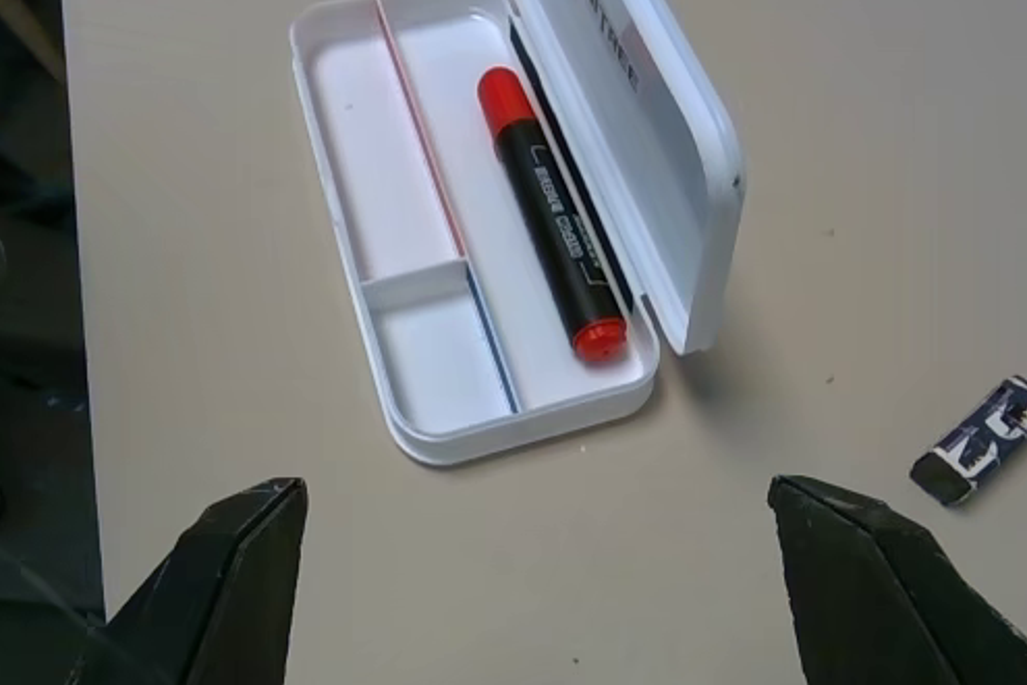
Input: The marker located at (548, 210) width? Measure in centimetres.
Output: 1.7 centimetres
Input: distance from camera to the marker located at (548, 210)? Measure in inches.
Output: 10.6 inches
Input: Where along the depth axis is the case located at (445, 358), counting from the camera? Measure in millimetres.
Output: 263 millimetres
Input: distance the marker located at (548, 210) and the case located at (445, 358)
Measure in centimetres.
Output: 6.0 centimetres
